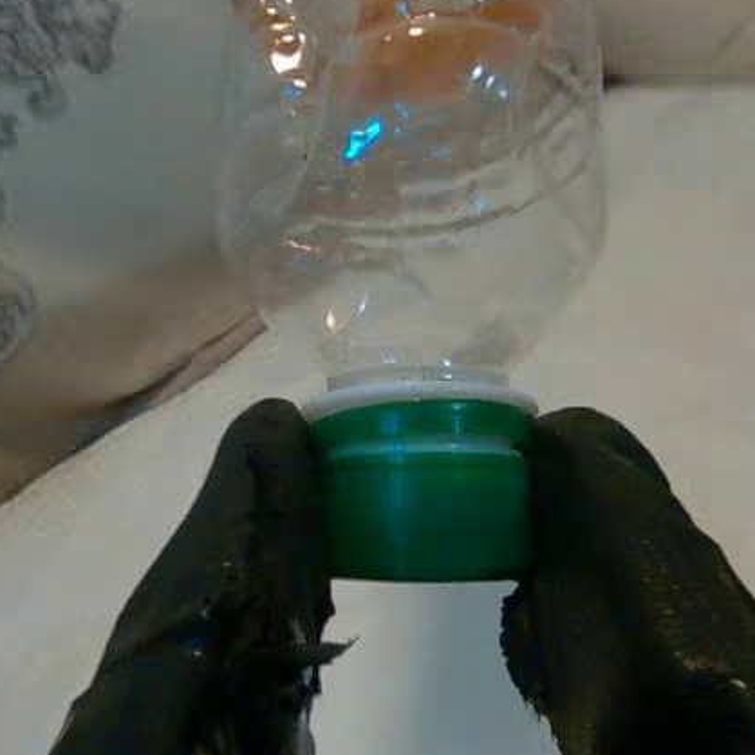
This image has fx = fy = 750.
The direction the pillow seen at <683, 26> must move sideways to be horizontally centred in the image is left.
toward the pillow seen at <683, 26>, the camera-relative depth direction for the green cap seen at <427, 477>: farther
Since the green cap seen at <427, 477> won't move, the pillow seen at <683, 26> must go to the left in the image to meet it.
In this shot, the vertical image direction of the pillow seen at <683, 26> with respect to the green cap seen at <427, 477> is up.
